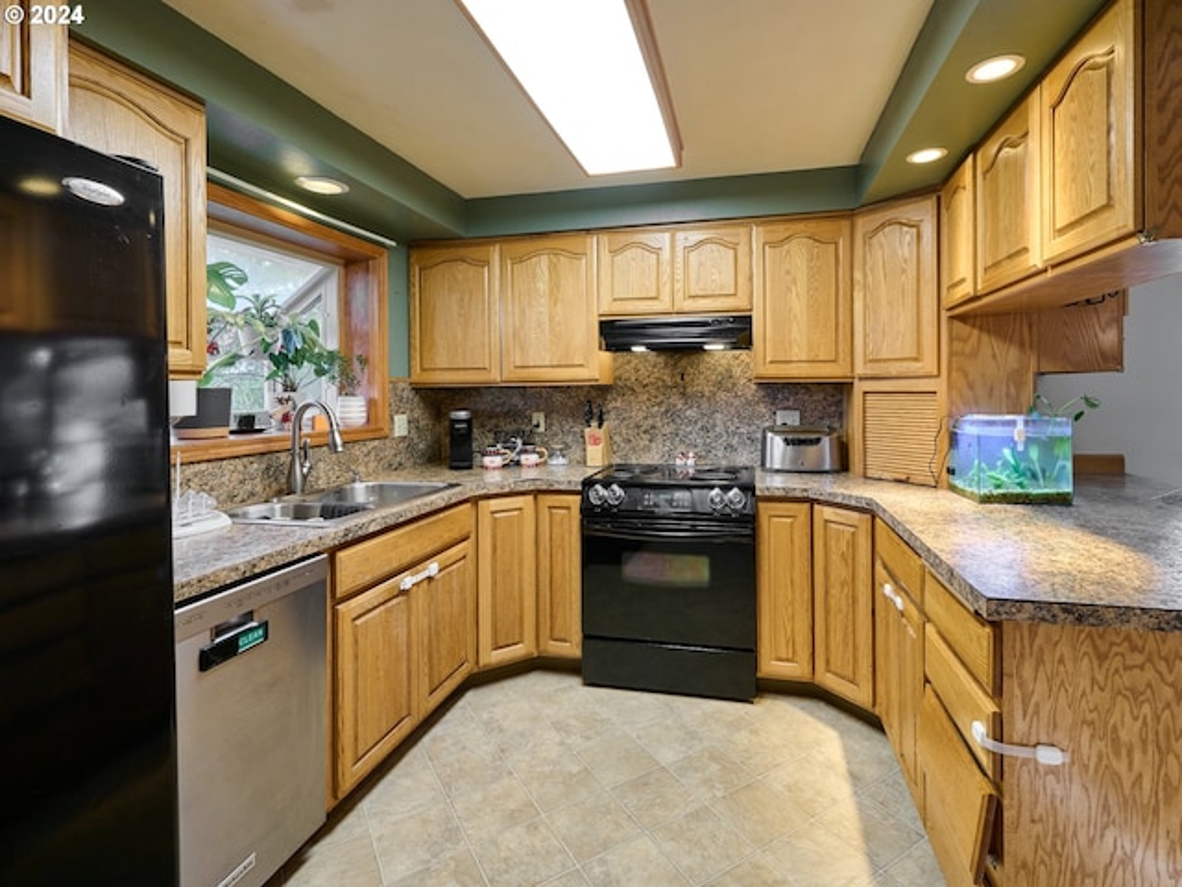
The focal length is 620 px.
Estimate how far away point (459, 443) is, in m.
3.191
